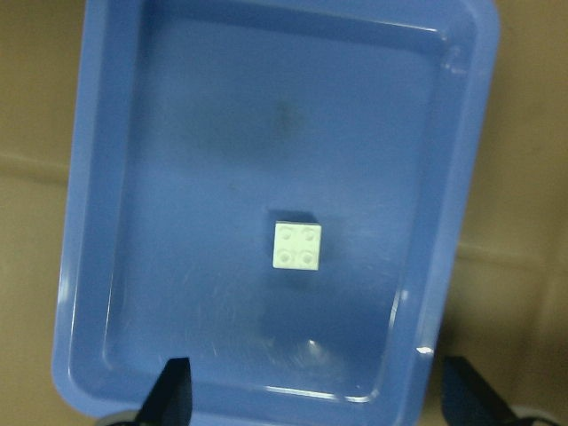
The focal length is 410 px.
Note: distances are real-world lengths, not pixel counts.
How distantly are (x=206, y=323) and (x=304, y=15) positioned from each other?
0.239 meters

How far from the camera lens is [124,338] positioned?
31.8 centimetres

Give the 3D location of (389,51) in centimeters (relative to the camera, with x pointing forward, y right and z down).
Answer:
(29.7, 7.4, -11.8)

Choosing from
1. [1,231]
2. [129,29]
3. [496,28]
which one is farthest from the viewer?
[1,231]

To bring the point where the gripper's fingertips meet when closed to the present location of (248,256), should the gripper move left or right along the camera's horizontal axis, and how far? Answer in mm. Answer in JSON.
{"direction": "left", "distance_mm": 41}

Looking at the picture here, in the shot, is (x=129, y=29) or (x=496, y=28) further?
(x=129, y=29)

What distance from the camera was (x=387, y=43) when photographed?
29.6cm

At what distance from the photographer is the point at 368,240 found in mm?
312

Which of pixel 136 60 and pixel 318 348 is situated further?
pixel 318 348

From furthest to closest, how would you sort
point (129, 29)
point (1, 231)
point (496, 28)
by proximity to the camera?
1. point (1, 231)
2. point (129, 29)
3. point (496, 28)

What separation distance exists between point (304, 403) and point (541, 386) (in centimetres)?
18.9

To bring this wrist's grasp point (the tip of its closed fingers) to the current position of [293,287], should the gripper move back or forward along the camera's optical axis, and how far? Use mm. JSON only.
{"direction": "forward", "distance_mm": 155}

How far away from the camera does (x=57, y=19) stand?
29.6cm

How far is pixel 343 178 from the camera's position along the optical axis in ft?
1.005

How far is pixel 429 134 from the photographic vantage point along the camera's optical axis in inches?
11.87

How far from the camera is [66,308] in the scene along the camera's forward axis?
284 millimetres

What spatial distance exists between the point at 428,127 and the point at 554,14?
0.120 m

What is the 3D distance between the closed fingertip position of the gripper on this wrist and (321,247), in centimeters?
15.6

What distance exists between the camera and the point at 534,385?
32.6 centimetres

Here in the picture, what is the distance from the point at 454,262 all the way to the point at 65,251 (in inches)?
11.10

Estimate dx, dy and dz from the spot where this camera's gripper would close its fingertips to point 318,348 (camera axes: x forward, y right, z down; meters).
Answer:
(0.160, 0.012, 0.047)

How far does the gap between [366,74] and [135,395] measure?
0.952 feet

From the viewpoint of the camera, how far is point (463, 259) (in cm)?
31.5

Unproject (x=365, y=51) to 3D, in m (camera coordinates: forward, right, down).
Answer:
(0.297, 0.057, -0.117)

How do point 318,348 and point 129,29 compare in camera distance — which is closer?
point 129,29

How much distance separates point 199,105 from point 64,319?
178 mm

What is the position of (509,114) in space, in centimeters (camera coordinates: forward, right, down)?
(30.3, 16.5, -7.4)
